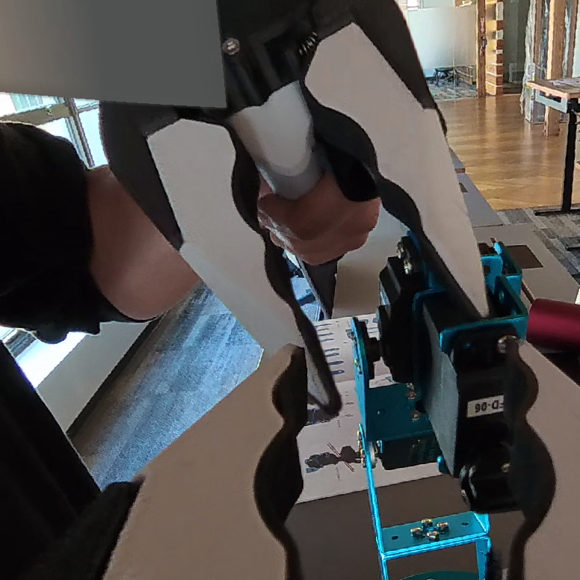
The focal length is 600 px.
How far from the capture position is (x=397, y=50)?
190mm

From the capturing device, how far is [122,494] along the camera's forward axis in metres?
0.092

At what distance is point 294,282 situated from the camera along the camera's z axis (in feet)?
14.164

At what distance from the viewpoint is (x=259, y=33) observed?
0.205 m

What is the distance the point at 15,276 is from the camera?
0.385 metres

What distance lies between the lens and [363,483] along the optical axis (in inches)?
21.48
